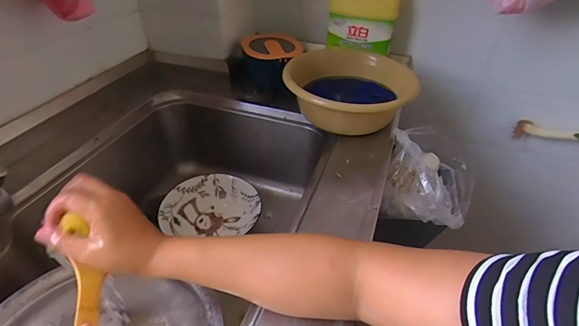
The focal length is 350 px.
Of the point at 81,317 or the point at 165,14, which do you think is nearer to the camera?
the point at 81,317

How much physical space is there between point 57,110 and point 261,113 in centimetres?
36.6

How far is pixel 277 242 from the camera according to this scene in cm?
36.8

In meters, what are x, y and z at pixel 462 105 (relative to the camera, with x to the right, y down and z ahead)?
(0.430, -0.143, 0.874)

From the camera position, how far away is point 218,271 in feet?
1.218

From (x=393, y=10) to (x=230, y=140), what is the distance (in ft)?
1.438

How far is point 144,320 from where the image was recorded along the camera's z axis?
525 mm

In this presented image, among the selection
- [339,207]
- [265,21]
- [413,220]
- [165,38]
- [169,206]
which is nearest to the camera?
[339,207]

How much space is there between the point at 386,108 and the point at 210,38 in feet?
1.394

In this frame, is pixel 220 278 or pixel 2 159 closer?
pixel 220 278

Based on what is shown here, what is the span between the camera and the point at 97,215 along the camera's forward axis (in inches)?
14.36

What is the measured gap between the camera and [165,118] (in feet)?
2.482

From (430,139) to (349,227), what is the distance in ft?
0.976

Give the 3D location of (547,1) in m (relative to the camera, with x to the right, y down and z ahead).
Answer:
(0.423, -0.265, 0.577)

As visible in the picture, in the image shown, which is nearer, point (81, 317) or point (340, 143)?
point (81, 317)

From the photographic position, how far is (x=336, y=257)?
34.7cm

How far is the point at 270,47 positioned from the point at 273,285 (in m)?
0.550

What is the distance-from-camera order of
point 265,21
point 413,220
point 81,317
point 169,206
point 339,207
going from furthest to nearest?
point 265,21, point 169,206, point 413,220, point 339,207, point 81,317

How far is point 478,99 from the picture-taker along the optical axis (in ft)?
2.766

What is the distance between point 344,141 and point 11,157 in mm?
537

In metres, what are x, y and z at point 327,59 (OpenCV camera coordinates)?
(0.082, -0.222, 0.754)

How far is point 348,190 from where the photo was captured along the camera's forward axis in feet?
1.775

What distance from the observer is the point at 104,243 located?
1.186 feet
